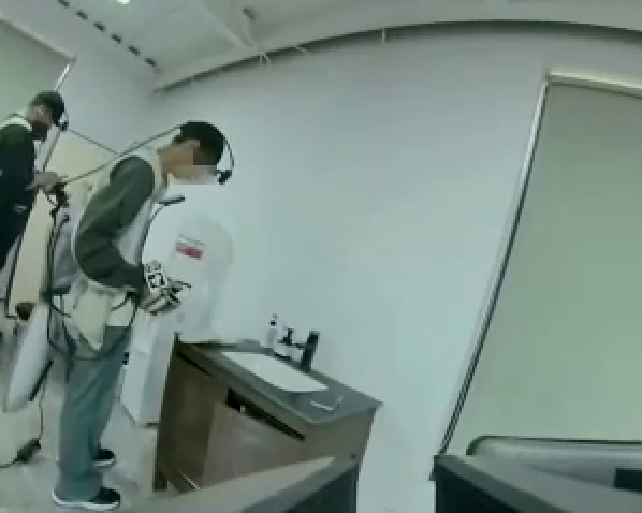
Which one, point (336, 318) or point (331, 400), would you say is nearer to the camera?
point (331, 400)

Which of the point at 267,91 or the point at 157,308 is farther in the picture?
the point at 267,91

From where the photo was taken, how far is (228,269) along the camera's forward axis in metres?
2.11

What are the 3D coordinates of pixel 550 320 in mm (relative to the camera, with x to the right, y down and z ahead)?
(943, 256, 1104)

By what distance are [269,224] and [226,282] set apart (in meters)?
0.47

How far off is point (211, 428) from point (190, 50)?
12.243 feet

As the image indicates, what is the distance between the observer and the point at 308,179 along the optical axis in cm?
193.0

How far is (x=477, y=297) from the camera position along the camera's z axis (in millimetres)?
1202

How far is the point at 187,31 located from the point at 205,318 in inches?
111.99

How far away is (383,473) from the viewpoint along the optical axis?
1180 millimetres

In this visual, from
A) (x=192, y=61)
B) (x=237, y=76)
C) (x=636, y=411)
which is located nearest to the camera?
(x=636, y=411)

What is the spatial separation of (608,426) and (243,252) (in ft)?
6.95

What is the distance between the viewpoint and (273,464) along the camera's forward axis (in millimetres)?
927

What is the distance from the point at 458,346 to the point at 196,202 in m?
2.22

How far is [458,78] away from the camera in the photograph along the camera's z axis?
1.57 meters

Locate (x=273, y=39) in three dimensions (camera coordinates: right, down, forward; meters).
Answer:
(-0.443, -1.764, 2.479)

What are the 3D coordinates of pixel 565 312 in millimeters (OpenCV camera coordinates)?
(1000, 216, 1077)

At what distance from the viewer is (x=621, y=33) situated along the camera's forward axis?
1092 millimetres

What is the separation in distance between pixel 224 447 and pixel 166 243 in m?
2.00

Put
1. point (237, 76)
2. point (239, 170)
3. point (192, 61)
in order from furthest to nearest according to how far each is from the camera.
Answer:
1. point (192, 61)
2. point (237, 76)
3. point (239, 170)

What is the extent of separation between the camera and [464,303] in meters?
1.22

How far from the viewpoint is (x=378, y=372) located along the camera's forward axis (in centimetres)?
133.5

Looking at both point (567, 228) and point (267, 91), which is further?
point (267, 91)
